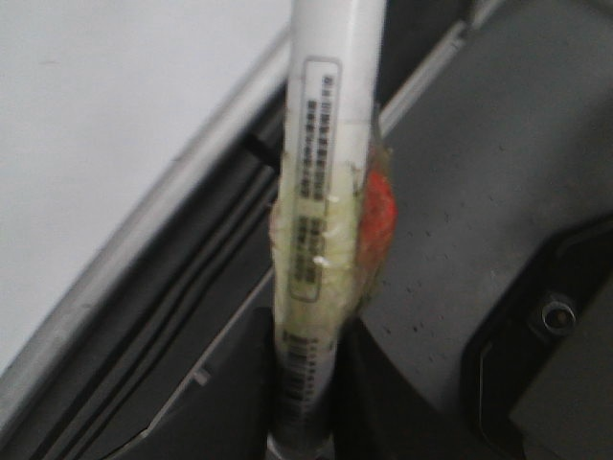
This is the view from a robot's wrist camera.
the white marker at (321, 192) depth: 0.080 m
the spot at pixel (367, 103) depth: 0.078 m
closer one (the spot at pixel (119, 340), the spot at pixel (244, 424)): the spot at pixel (244, 424)
